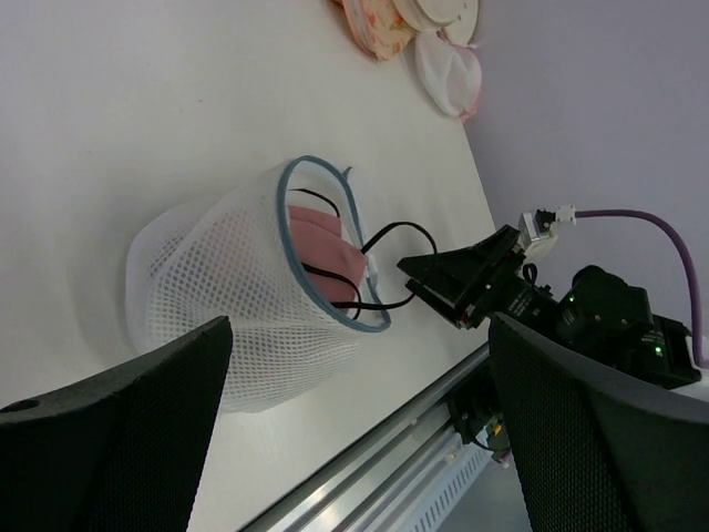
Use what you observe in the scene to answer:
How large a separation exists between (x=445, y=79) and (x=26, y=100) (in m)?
0.557

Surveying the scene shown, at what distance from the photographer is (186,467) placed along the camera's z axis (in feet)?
0.362

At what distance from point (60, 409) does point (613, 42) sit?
88.8 cm

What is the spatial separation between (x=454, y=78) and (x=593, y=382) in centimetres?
66.8

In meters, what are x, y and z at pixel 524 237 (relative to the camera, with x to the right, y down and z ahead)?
(0.183, -0.034, 0.483)

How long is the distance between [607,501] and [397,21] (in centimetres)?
70.5

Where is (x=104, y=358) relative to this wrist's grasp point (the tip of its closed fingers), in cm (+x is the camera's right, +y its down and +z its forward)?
(-16.6, 4.1, 13.2)

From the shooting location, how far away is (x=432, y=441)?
0.521 metres

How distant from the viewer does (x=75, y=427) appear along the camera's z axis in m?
0.069

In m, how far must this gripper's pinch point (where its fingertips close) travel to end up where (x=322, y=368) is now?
0.191

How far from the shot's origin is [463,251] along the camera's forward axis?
45.6cm

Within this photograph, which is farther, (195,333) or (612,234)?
(612,234)

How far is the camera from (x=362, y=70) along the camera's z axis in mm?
595

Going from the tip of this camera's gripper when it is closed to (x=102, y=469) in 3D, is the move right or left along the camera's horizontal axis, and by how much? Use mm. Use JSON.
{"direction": "left", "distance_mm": 44}

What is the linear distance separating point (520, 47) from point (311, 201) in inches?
26.00

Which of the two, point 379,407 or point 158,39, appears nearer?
point 158,39

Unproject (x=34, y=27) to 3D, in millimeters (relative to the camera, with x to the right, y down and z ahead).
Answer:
(-225, -166, 297)

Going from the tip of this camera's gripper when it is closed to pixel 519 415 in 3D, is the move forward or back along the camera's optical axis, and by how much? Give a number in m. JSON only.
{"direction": "back", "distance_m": 0.031}

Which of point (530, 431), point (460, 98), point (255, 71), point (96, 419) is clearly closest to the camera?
point (96, 419)

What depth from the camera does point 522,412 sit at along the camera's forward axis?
11.5cm

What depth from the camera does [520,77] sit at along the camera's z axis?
0.811 m

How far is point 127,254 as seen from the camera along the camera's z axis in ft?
1.008

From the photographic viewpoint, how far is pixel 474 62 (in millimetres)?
658

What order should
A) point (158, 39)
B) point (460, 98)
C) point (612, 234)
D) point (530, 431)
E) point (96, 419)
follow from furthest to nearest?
point (612, 234) → point (460, 98) → point (158, 39) → point (530, 431) → point (96, 419)

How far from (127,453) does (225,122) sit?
36.8 cm

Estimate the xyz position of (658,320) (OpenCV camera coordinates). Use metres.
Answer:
(0.301, 0.053, 0.434)

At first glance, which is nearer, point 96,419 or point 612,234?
point 96,419
